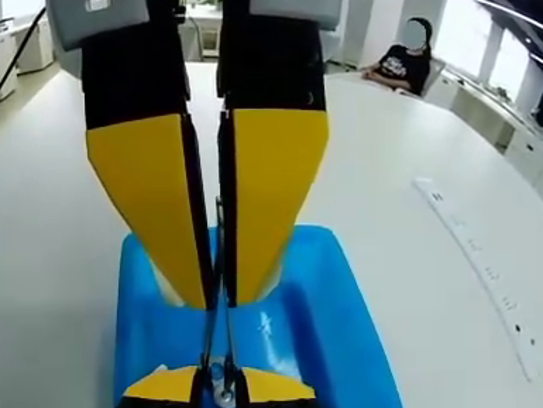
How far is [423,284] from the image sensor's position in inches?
9.37

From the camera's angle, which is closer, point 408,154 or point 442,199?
point 442,199

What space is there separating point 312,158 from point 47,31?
176.15 inches

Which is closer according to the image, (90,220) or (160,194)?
(160,194)

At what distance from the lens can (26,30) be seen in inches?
88.21

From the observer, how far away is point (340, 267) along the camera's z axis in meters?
0.163

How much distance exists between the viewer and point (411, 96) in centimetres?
174.4

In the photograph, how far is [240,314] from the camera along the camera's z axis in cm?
17.9

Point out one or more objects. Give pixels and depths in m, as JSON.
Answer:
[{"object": "tweezers", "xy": [216, 284], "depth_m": 0.075}]

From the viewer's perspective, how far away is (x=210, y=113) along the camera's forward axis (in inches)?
15.87

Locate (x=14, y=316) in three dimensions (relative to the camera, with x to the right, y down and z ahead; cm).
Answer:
(-16.6, 7.1, 13.1)

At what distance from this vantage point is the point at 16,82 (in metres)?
2.226

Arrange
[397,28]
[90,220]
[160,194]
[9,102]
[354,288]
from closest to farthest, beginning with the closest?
[160,194]
[354,288]
[90,220]
[9,102]
[397,28]

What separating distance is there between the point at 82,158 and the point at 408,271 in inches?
13.58

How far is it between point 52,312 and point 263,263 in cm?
16.5

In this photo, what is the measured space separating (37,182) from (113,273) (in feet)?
0.500

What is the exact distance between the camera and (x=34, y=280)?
0.156 meters

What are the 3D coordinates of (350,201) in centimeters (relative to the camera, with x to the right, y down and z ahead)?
(8.3, -0.4, 30.5)
